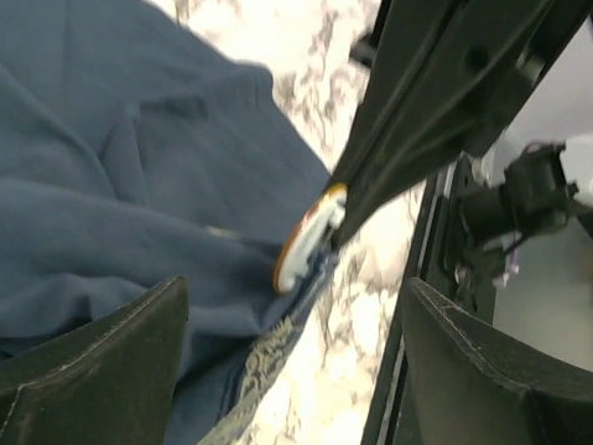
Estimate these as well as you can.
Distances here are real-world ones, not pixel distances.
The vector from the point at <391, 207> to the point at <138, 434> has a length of 43.7 centimeters.
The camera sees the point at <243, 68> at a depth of 41.5 centimeters.
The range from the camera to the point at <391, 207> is 51.5 centimeters.
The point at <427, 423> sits 11.0 centimeters from the camera.
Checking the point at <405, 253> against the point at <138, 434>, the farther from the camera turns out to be the point at <405, 253>.
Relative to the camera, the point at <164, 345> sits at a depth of 12.3 centimeters.
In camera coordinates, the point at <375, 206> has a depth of 18.8 centimeters.
